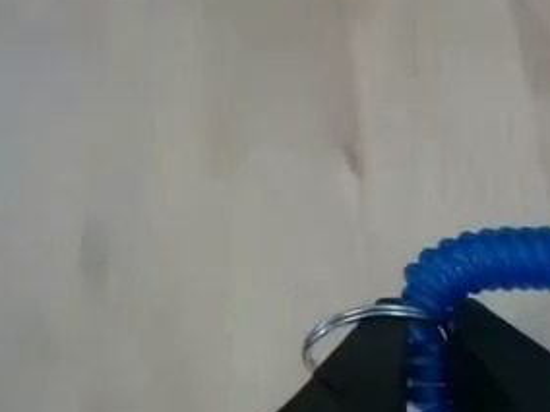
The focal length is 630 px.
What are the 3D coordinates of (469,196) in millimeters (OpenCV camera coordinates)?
(50, -3, 157)

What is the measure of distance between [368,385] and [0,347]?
17.0 cm

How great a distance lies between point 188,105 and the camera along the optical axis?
203 mm

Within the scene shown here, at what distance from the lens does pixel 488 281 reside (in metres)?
0.10

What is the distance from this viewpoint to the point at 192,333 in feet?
0.59

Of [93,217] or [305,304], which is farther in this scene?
[93,217]

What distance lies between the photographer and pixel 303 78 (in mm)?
188

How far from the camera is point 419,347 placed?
0.09 m

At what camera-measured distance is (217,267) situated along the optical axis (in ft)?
0.60

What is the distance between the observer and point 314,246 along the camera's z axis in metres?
0.17

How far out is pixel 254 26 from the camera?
0.20 metres

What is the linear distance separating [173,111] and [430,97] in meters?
0.08

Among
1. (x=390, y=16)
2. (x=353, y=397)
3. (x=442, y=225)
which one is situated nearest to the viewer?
(x=353, y=397)

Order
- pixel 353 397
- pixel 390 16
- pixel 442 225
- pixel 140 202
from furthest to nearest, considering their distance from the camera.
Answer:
pixel 140 202 > pixel 390 16 > pixel 442 225 > pixel 353 397

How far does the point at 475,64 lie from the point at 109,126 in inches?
4.68

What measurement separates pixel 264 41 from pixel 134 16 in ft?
0.17

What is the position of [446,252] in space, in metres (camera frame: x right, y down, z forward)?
(0.028, 0.008, 0.100)

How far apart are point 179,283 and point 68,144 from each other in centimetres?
6.7

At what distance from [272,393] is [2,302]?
9.9 centimetres

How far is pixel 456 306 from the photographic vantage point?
9.8 cm

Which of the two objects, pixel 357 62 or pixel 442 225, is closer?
pixel 442 225

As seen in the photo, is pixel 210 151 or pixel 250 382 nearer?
pixel 250 382

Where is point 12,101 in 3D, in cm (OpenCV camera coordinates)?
(-9.1, -3.7, 23.7)
